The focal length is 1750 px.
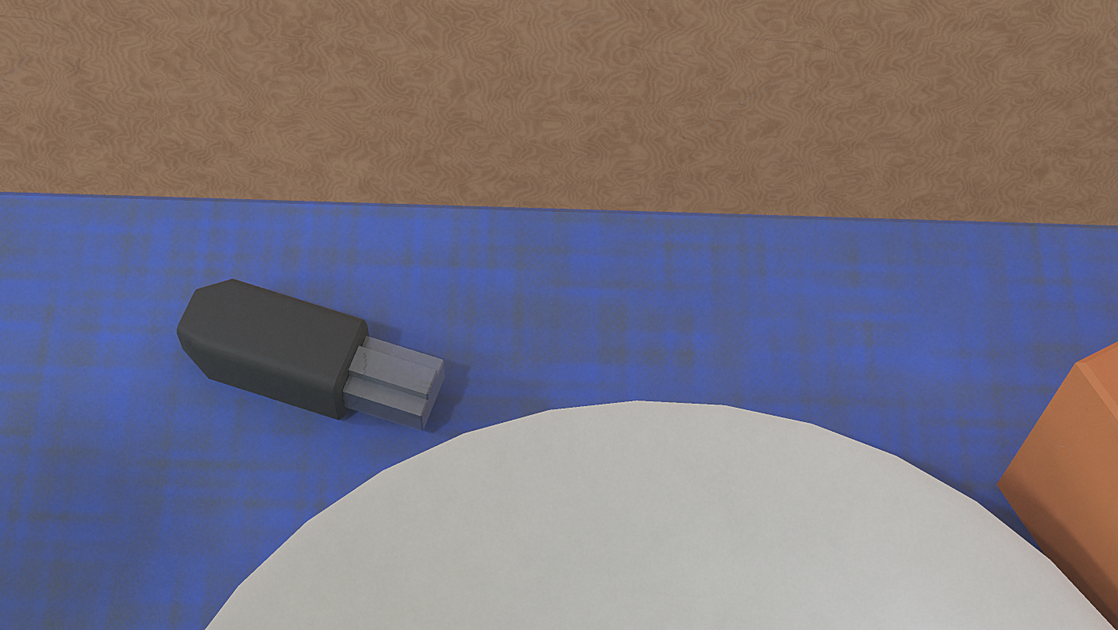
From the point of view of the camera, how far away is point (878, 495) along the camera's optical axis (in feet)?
0.951

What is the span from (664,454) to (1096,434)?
70 millimetres

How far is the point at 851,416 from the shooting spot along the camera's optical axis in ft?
1.046

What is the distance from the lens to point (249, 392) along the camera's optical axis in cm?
31.8

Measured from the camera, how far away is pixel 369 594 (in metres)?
0.284

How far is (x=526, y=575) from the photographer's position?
0.291 metres

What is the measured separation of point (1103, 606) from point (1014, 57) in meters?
0.570

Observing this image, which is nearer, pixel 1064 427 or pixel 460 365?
pixel 1064 427

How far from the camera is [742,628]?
29.3 centimetres

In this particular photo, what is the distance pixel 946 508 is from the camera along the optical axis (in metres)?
0.287

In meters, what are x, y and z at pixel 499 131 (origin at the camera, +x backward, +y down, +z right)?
(-0.887, -0.093, -0.030)

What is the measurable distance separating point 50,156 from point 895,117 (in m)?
0.436

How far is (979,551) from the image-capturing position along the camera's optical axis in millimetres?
285

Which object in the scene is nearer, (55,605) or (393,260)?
(55,605)

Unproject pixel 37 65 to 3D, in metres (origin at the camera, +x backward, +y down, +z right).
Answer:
(-0.844, -0.120, -0.252)

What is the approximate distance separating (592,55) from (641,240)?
505mm

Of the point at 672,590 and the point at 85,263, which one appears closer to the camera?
the point at 672,590

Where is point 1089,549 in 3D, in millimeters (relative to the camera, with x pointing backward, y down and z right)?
(-290, 39, 88)

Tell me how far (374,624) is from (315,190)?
674 mm

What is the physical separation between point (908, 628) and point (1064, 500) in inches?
1.34

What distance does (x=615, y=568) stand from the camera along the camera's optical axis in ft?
0.963
